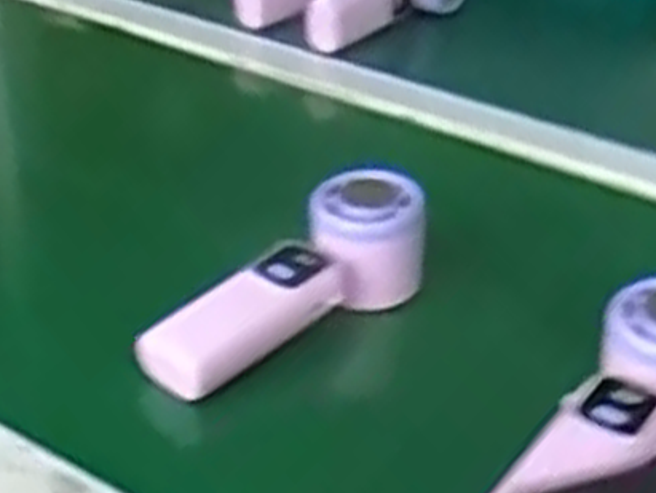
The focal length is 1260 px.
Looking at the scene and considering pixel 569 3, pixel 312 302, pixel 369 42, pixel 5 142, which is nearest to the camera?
pixel 312 302

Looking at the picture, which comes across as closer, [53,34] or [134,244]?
[53,34]

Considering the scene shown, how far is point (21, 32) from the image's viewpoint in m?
1.179

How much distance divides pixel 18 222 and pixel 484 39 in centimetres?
51.6

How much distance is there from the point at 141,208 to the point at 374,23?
437 millimetres

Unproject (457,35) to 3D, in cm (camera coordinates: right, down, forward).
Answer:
(12.2, -19.9, 119.7)

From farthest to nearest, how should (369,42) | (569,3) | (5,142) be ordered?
(5,142) > (569,3) > (369,42)

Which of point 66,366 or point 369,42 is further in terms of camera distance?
point 66,366

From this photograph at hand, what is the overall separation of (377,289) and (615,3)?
61.9 centimetres

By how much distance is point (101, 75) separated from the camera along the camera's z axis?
1.217m

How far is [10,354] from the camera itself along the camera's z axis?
4.490 ft

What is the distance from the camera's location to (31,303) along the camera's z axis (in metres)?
1.333

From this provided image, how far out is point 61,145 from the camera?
4.246 ft

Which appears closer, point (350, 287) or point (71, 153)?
point (350, 287)

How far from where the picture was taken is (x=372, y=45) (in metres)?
1.009

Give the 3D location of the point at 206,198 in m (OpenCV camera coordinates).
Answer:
(-0.128, -0.050, 1.320)

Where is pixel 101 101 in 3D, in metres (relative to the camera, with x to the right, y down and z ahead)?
(-0.225, -0.144, 1.244)

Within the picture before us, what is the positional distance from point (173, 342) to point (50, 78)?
70.2cm

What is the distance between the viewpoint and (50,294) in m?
1.339

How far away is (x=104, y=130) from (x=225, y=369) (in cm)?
72.7

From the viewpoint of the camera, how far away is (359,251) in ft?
2.105

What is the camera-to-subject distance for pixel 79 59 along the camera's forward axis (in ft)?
3.954

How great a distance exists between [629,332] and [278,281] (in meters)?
0.169
